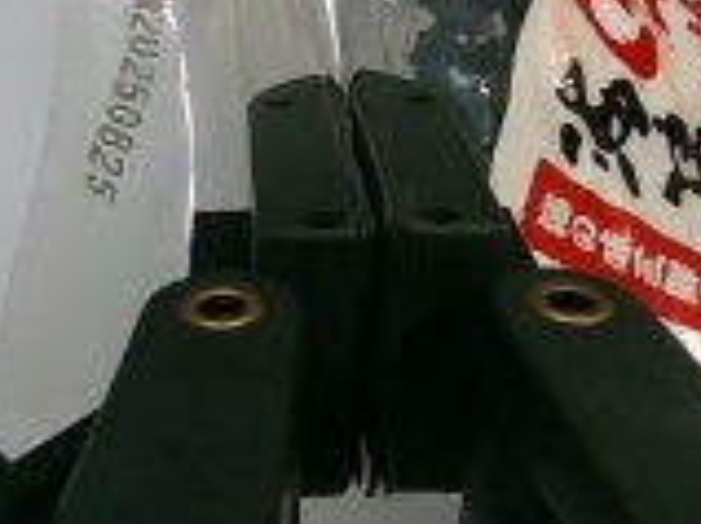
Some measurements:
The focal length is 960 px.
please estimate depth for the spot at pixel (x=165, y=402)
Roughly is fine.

It's about 0.07 metres away.

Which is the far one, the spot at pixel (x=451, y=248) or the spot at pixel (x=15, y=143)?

The spot at pixel (x=15, y=143) is deeper.

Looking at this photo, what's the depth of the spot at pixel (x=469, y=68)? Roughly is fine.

Close to 0.13 metres.

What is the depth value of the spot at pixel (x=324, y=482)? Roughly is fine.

Depth: 0.09 metres.

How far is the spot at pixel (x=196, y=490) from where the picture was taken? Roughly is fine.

It's 0.06 metres away.

